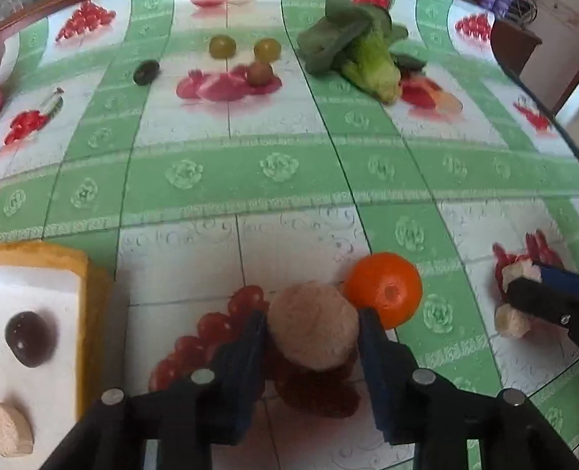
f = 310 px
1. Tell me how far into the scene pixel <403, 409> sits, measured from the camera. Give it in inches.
Looks like 2.6 inches.
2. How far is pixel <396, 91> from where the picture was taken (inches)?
About 8.8 inches.
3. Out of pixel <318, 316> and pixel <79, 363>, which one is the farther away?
Pixel <318, 316>, by depth.
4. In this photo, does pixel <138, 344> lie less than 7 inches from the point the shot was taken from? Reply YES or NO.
YES.
